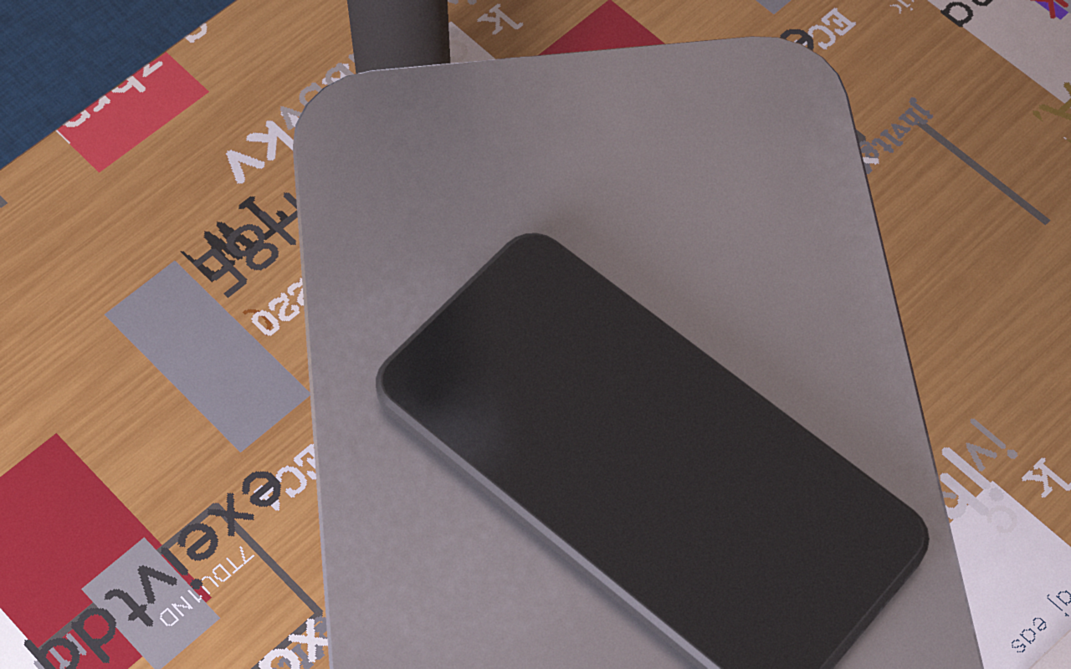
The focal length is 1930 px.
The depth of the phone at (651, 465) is 0.513 metres.
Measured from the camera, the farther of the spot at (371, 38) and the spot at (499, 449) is the spot at (371, 38).
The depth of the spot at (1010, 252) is 0.849 metres.
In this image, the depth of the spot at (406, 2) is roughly 0.737 metres.
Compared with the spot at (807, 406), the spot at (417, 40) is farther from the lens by 0.228 metres.
